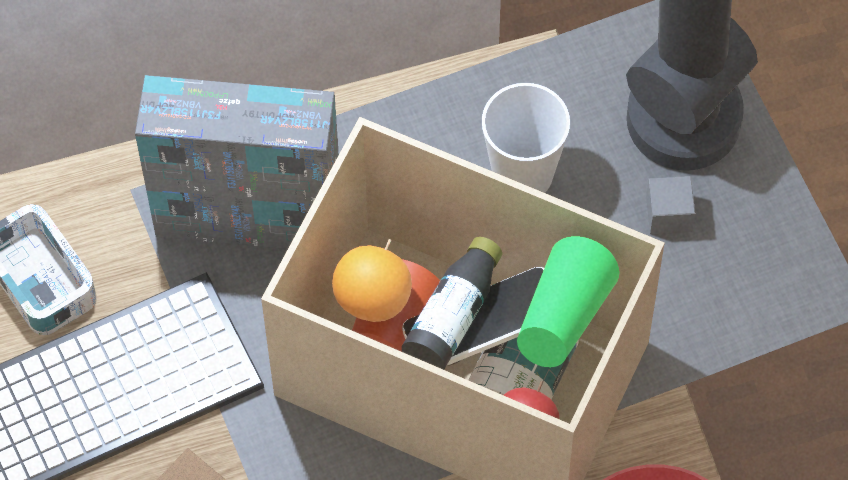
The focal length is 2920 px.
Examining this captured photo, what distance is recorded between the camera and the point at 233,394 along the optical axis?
2.75 metres

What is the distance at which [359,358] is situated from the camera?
258.6 centimetres

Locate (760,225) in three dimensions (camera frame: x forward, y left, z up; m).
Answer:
(2.842, -0.327, 0.014)

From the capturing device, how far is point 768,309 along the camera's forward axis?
9.195 feet

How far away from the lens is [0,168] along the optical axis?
3.29 m

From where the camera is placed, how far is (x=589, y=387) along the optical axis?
2530 millimetres

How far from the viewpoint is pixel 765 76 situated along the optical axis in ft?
11.82

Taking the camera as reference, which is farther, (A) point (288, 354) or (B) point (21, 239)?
(B) point (21, 239)

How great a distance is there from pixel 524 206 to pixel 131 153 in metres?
0.45

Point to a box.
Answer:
(233,158)

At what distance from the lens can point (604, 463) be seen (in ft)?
8.97

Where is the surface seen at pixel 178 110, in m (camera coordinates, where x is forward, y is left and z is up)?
(2.655, 0.223, 0.118)

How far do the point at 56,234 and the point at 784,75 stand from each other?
1.15 meters

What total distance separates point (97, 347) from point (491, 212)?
40.4 cm

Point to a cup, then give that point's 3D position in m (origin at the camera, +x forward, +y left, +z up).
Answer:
(566, 299), at (2.555, -0.125, -0.052)

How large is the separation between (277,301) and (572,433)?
0.28 metres

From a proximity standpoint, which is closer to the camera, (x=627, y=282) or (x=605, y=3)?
(x=627, y=282)

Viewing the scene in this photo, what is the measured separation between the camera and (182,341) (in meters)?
2.77

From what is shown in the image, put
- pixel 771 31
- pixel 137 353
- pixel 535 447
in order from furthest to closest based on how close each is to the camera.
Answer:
pixel 771 31 → pixel 137 353 → pixel 535 447
